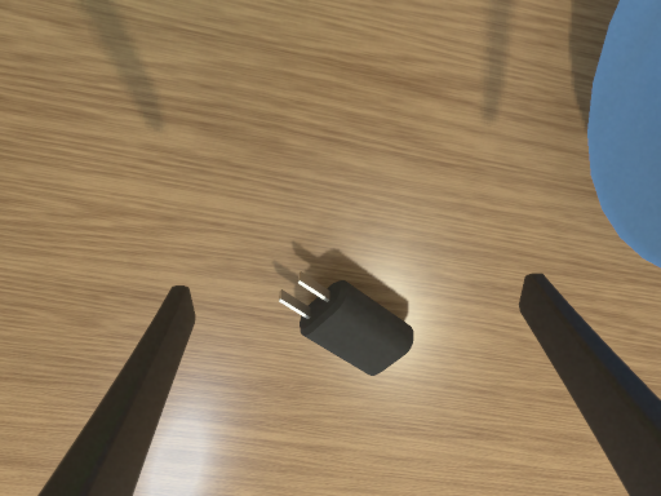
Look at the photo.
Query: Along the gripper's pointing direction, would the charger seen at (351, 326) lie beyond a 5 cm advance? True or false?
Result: False
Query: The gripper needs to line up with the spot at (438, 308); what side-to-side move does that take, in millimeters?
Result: That's 42 mm right.
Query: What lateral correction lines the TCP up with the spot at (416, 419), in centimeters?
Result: Approximately 4.1 cm right.
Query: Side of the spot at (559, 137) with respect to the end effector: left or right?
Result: right
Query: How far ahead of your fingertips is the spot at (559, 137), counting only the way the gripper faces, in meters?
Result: Estimated 0.042 m.
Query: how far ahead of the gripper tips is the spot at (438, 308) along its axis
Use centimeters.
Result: The spot at (438, 308): 4.8 cm.
